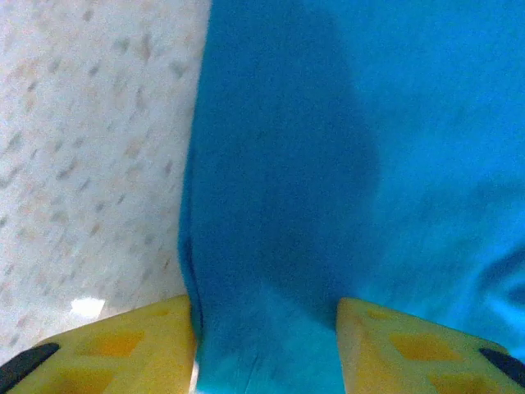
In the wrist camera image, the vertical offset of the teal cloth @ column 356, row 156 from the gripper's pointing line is 42 mm up.
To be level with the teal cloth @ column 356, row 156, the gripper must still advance 20 mm.
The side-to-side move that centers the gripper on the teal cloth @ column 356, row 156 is 25 mm to the right.
